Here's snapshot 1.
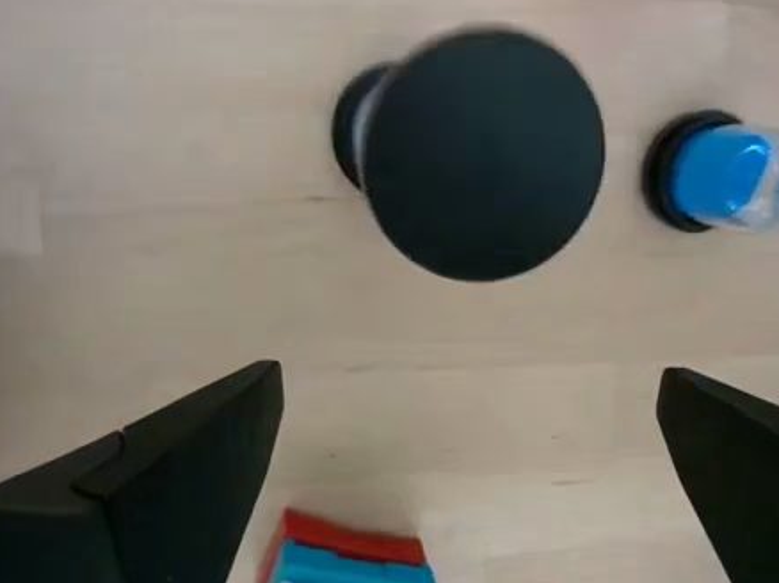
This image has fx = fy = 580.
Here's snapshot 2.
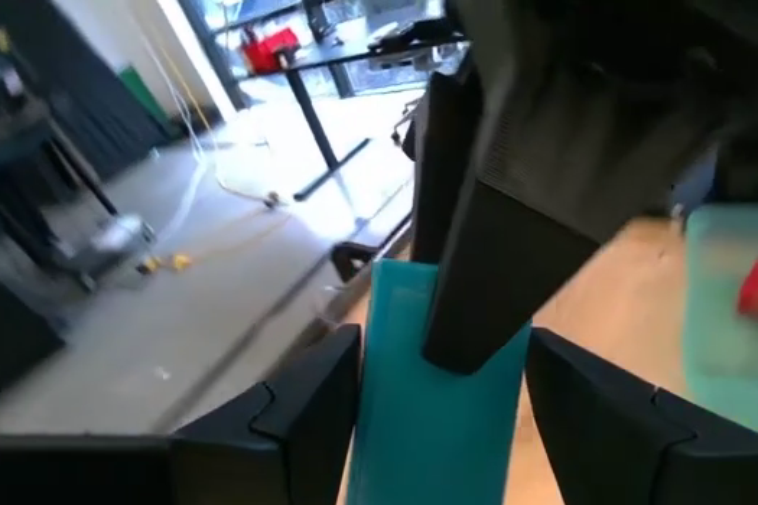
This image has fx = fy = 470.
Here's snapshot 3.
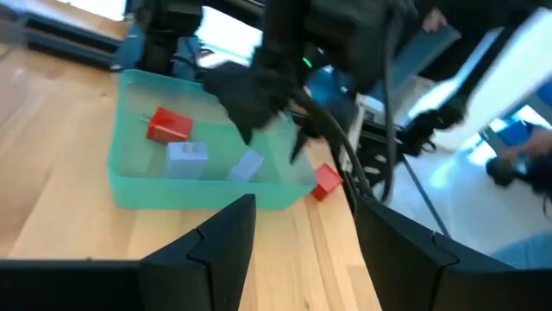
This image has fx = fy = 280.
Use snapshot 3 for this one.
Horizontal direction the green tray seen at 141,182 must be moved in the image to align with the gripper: right.
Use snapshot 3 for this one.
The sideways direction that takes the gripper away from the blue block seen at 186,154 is right.
